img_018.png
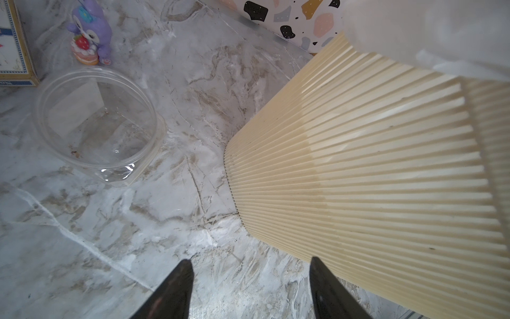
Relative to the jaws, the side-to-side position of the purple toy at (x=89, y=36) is 193 millimetres to the left.
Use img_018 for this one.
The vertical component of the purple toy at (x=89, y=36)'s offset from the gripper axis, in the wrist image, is 121 millimetres up.
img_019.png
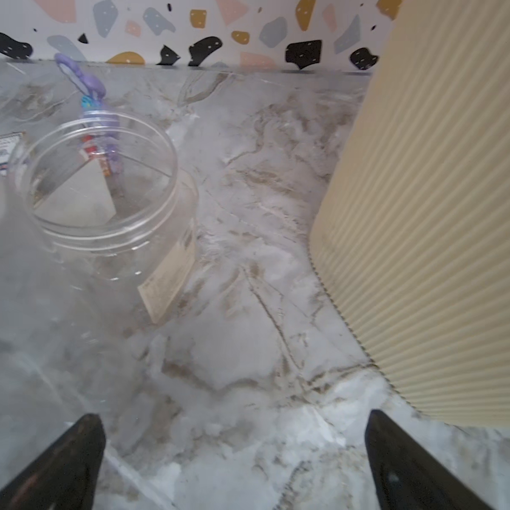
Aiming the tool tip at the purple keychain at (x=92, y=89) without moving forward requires 110 millimetres to the left and 102 millimetres up.
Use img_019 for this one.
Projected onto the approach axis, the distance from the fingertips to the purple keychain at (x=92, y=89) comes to 194 millimetres.
